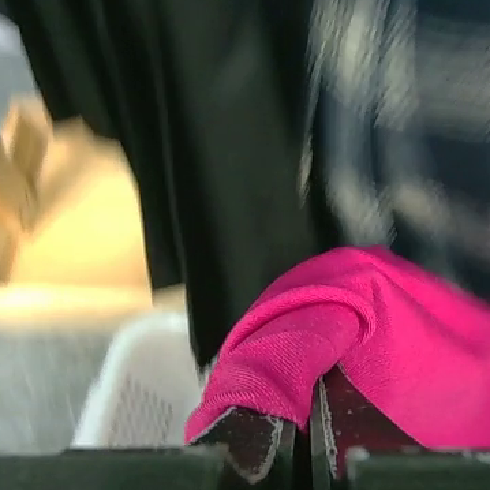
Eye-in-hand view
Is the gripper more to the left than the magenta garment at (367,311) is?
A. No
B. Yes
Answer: B
